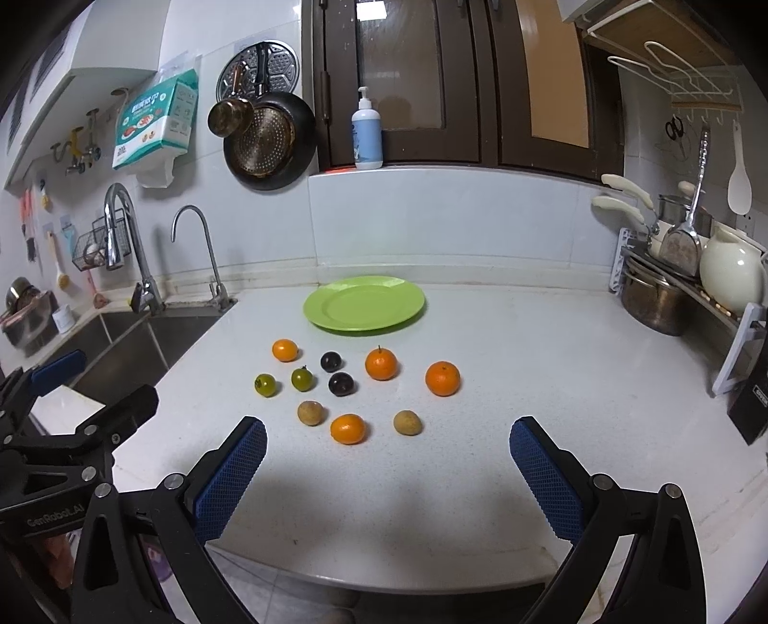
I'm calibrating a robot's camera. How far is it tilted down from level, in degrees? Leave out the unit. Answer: 27
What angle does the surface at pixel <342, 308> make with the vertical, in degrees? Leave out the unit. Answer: 87
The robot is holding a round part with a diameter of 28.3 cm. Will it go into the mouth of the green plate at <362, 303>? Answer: no
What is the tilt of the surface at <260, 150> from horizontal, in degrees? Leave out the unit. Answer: 87
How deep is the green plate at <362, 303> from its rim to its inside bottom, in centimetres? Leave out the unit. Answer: 1.7
